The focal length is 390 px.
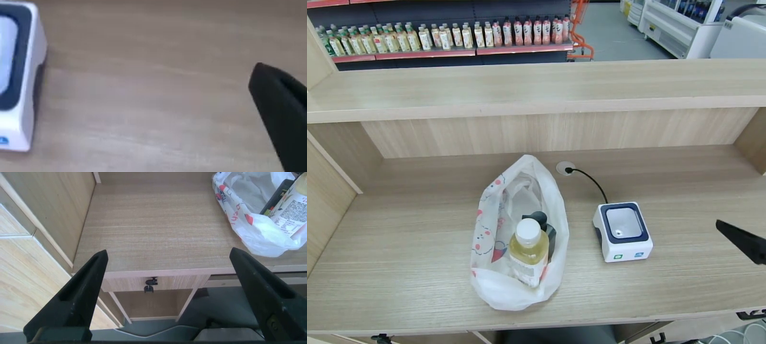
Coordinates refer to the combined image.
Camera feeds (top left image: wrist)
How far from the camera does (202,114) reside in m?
0.383

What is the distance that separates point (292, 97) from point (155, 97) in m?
0.269

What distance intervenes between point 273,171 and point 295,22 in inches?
6.86

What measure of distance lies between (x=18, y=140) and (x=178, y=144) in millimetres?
145

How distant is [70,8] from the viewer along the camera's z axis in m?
0.414

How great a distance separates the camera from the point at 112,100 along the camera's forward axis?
37.2 cm

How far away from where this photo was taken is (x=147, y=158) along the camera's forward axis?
35.1 centimetres

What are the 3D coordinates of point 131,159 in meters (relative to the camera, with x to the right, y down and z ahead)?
(-0.020, 0.066, 0.348)

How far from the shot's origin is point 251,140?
0.379 metres

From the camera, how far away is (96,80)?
37.9 cm

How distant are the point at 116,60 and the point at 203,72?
8.7 cm

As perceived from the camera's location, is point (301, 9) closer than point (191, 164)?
No

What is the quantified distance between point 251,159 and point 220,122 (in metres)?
0.043

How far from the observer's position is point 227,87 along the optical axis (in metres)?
0.402

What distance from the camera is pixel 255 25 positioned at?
447 mm

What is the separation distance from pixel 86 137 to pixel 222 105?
0.134m

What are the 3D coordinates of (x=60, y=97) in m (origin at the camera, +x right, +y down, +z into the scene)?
(-0.088, 0.011, 0.362)

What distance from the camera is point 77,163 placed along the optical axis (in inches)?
13.21

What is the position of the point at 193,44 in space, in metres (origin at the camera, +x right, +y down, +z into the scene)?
(0.039, -0.043, 0.420)
